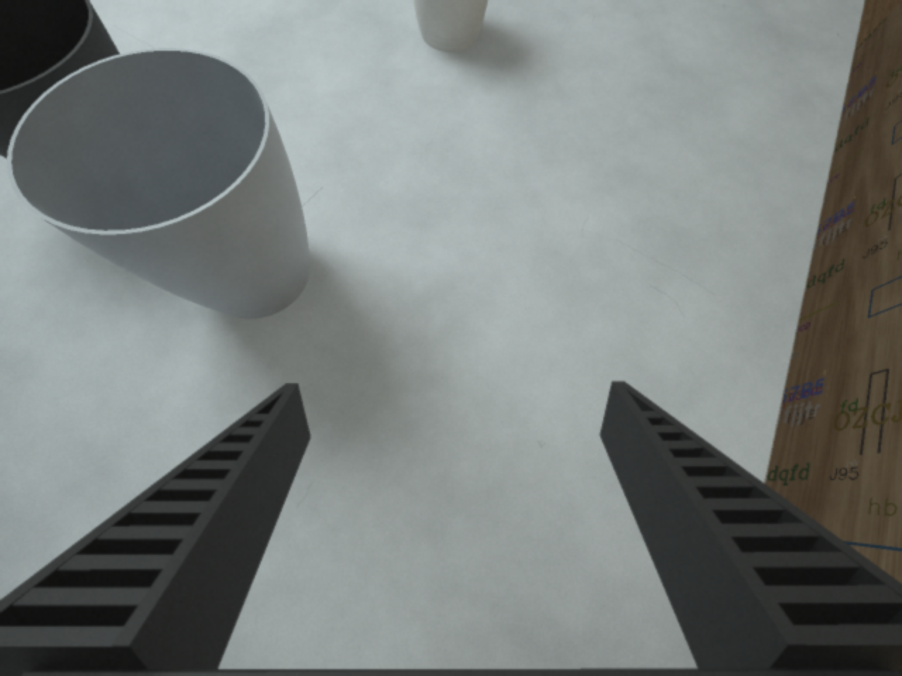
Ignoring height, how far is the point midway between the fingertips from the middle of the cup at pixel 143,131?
5.1 inches
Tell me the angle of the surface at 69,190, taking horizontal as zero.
87 deg
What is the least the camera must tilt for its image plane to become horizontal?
21 deg
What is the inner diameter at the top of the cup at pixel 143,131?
2.9 inches
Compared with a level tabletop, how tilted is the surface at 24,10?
82 deg
